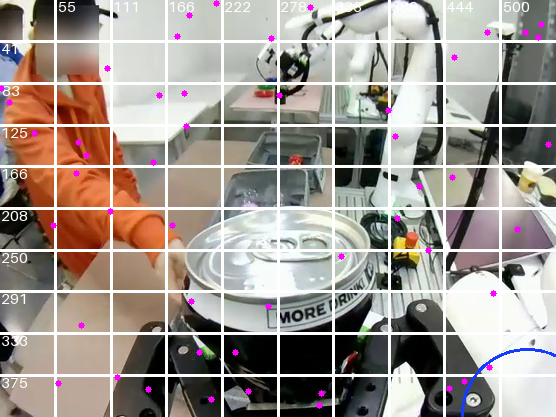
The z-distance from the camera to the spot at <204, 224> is 33 inches.
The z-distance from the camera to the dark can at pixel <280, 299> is 3 inches.
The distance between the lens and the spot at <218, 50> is 128 inches.
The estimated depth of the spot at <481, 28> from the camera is 101 inches.
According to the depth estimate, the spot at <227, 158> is 46 inches from the camera.
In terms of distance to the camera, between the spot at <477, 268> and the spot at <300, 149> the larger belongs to the spot at <300, 149>.
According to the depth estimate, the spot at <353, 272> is 4 inches from the camera.
